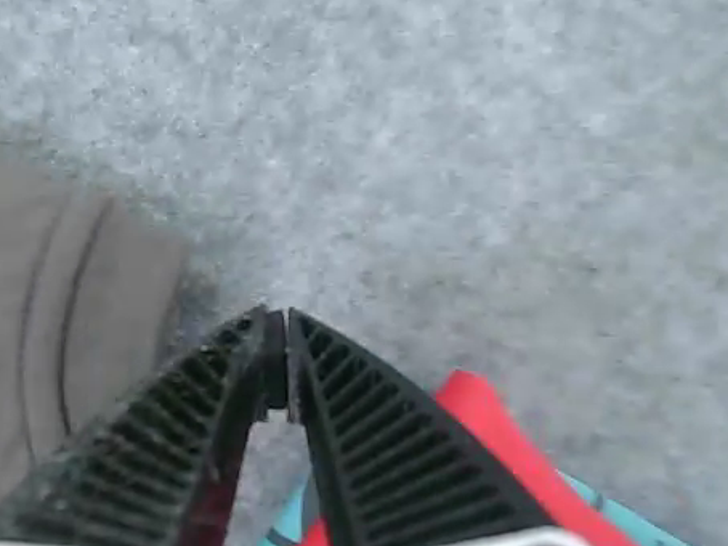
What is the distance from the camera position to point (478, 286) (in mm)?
193

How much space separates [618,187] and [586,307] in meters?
0.033

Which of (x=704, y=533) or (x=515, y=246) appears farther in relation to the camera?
(x=704, y=533)

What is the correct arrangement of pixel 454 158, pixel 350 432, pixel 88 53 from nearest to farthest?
pixel 350 432 < pixel 88 53 < pixel 454 158

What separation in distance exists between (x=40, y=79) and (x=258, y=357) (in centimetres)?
8.5

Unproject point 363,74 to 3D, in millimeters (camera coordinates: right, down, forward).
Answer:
(0, -48, 175)

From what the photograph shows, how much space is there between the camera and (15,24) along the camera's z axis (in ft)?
0.501

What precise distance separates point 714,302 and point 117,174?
0.166m

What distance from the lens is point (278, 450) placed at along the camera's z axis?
0.186m

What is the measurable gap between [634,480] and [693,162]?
91mm

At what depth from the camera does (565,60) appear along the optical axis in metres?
0.188

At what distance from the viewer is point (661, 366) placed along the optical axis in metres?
0.212

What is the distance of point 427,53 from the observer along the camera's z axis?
178 millimetres

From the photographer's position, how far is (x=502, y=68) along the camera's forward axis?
0.603ft

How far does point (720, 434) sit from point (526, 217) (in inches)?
3.61

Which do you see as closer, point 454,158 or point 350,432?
point 350,432

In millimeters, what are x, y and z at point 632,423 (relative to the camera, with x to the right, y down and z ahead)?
(76, 42, 213)

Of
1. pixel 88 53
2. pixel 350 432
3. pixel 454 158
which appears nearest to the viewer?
pixel 350 432

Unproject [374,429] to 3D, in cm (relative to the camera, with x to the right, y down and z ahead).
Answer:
(0.1, 2.2, 10.4)

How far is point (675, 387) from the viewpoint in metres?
0.215

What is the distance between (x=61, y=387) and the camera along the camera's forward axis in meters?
0.162

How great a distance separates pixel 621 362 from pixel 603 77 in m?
0.078

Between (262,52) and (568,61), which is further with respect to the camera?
(568,61)
